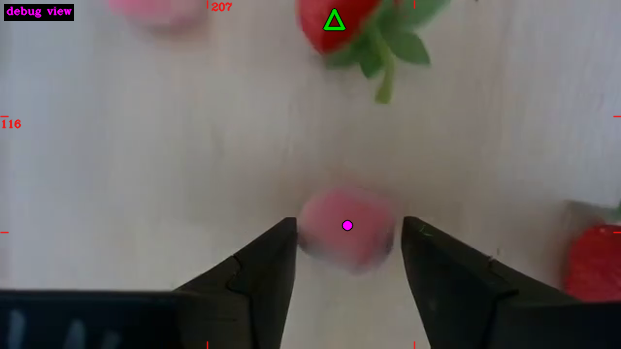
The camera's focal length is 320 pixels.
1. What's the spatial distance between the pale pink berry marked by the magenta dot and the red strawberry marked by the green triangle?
It comes to 6.4 centimetres.
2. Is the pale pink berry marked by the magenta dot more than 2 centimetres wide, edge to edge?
yes
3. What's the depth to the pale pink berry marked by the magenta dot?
That's 10.8 centimetres.
